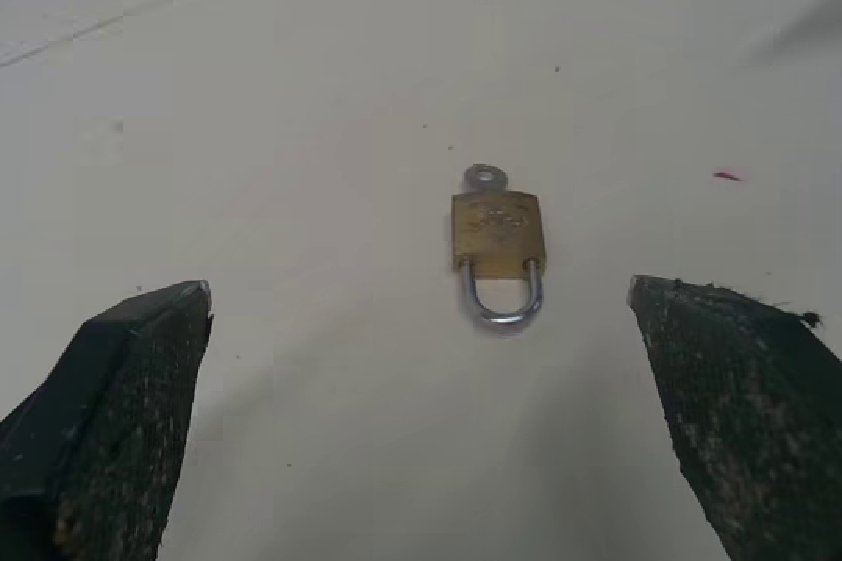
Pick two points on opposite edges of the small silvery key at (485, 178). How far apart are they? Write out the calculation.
Actual size ≈ 1.3 cm
Opposite edges: (464, 178), (506, 178)
Size in the image = 506 - 464 = 42 px
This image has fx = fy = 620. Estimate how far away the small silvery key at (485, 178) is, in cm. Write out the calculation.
Distance from the camera = focal length · actual size / size in the image = 620 · 1.3 / 42 = 19.2 cm
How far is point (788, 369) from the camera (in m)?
0.066
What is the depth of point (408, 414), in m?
0.141
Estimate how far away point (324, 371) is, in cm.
15.0
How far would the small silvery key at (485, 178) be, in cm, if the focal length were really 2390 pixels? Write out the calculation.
Distance from the camera = focal length · actual size / size in the image = 2390 · 1.3 / 42 = 74.0 cm
